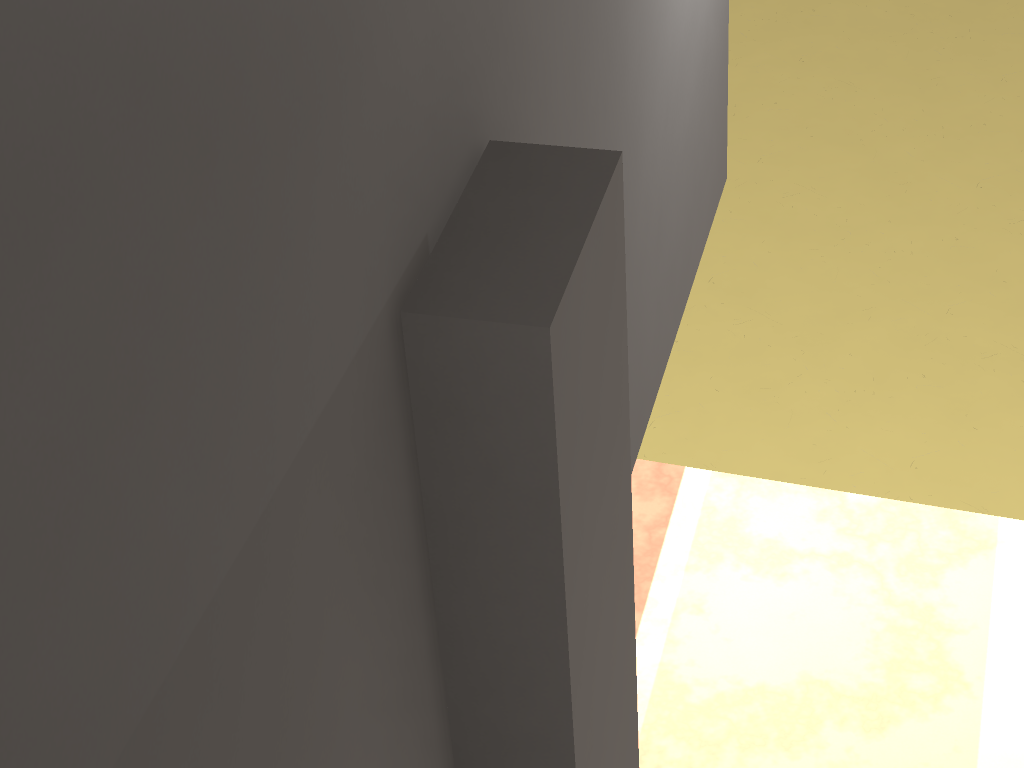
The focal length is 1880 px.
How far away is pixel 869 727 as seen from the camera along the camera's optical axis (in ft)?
1.95

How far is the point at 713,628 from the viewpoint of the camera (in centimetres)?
63.3

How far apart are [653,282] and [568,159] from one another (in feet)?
0.68

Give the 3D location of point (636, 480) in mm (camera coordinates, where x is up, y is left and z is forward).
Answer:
(-36, -46, 695)

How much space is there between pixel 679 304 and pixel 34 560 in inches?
16.32

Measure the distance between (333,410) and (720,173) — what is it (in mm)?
389

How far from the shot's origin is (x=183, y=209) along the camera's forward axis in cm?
22.2

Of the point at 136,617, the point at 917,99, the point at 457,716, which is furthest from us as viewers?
the point at 917,99

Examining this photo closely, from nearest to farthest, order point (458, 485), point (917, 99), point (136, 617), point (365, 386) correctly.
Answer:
point (136, 617) < point (365, 386) < point (458, 485) < point (917, 99)

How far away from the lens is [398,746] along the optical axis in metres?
0.34

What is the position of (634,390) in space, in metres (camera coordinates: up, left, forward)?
(-0.002, -0.035, 0.533)

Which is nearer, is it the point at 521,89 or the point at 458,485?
the point at 458,485

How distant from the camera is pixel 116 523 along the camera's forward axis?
0.21 metres

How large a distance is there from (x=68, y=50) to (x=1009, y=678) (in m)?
0.48

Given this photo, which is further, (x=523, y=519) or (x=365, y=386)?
(x=523, y=519)

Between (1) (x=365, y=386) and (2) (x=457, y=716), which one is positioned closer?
(1) (x=365, y=386)

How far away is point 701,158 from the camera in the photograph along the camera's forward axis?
0.61 m

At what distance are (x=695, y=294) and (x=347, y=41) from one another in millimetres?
1814

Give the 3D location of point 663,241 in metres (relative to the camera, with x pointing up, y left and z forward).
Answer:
(0.042, -0.045, 0.553)

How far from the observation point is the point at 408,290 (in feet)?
1.03

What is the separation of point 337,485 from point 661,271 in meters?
0.28

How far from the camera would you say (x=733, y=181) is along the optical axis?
224.9 centimetres

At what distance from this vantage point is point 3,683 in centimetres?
19.3
